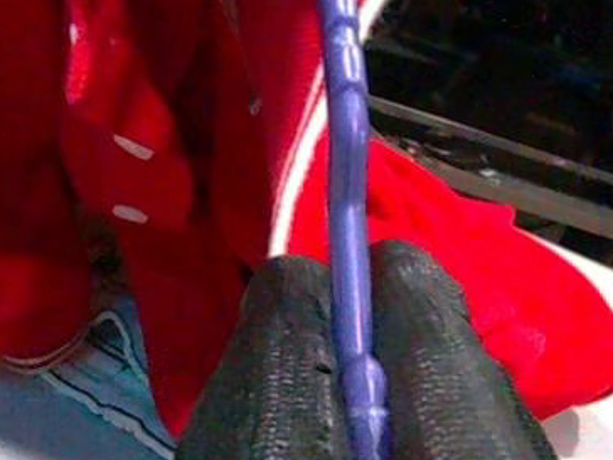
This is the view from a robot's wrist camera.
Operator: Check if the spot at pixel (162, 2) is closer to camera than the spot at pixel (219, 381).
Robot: no
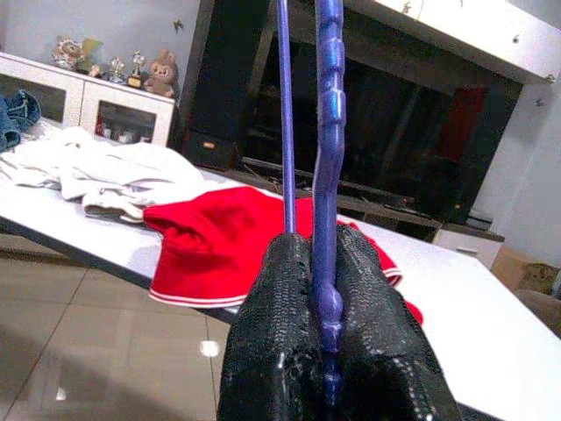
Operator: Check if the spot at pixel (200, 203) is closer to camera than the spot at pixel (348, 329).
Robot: no
